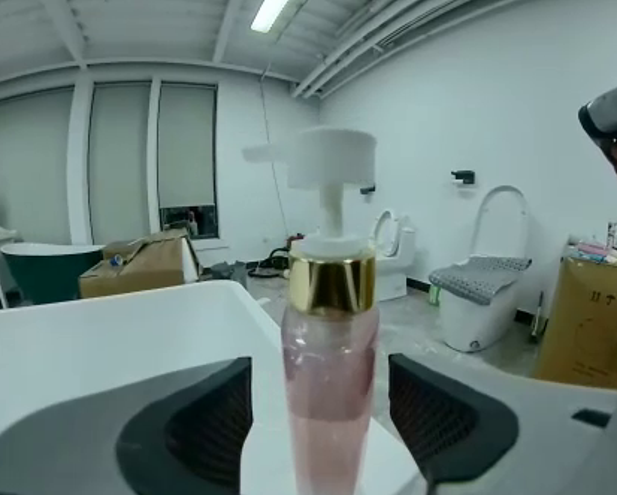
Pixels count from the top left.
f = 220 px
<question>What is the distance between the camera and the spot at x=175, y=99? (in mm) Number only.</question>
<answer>2504</answer>
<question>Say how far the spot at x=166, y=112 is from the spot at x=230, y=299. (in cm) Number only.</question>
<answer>314.0</answer>
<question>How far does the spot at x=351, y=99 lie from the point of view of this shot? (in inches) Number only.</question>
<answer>105.5</answer>
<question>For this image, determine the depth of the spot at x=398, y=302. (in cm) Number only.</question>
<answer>191.3</answer>
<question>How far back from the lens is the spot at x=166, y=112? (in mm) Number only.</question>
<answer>2492</answer>
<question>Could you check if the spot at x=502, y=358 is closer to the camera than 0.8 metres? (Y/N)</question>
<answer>N</answer>
